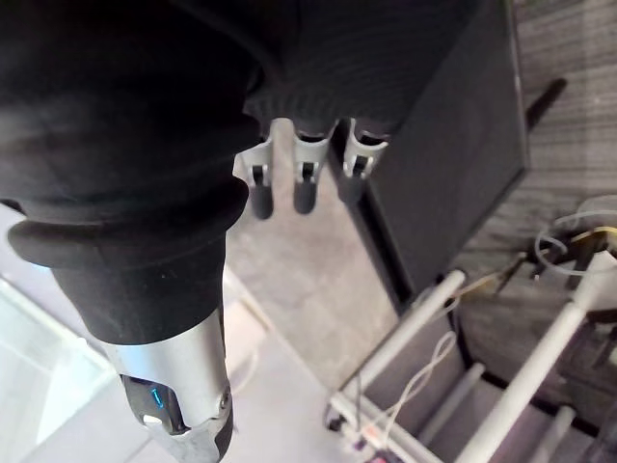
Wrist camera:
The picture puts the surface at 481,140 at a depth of 375 millimeters.
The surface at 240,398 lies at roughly 848 millimeters from the camera.
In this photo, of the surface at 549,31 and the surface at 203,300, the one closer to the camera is the surface at 203,300.
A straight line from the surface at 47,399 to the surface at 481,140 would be 924 millimeters long.
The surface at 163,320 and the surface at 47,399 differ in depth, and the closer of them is the surface at 163,320.
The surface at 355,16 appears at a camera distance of 47 millimeters.
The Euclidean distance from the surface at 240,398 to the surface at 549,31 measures 1102 millimeters.
